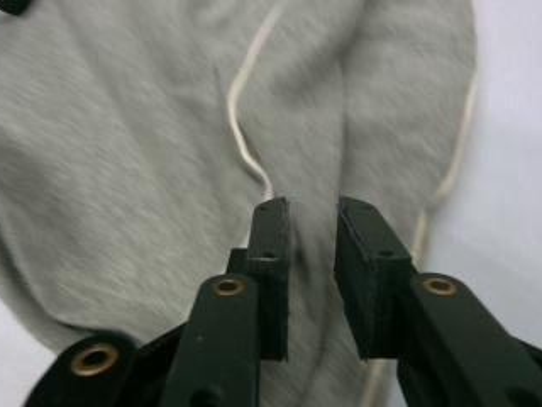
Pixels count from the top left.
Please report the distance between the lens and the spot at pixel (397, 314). About 0.071 meters.
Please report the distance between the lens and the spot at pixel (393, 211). About 0.129 meters.
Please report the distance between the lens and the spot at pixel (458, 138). About 0.148 meters.
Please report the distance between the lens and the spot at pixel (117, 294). About 0.118 meters.
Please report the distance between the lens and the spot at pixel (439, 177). About 0.135 meters.
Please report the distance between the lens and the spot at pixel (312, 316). About 0.100 meters.
